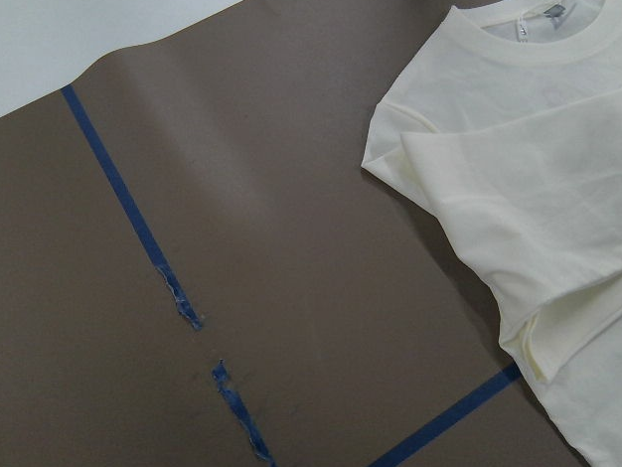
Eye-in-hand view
Say how far the surface at x=519, y=34 is from the surface at x=100, y=205. Measure in cm. Answer in a sentence.

From the surface at x=519, y=34 to the surface at x=100, y=205 it is 39.8 cm.

What is the depth value of the surface at x=100, y=205? Measure in cm. Answer in a sentence.

The range from the camera to the surface at x=100, y=205 is 37.3 cm.

The surface at x=382, y=13 to the surface at x=124, y=180, how far? Measure in cm. Answer in a sentence.

The segment joining the surface at x=382, y=13 and the surface at x=124, y=180 has a length of 28.1 cm.

